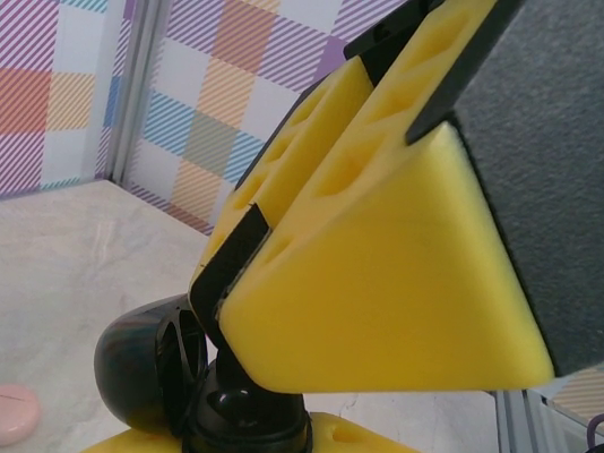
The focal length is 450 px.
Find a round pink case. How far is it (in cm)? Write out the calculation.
Position in the image: (2, 416)
Opposite edges: (3, 385), (3, 445)
Span in the image = 445 − 385 = 60 px
True span ≈ 4.6 cm
Depth = focal length × true span / span in the image = 450 × 4.6 / 60 = 34.5 cm
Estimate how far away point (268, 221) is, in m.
0.083
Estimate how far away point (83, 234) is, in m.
0.608
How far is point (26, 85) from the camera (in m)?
0.603
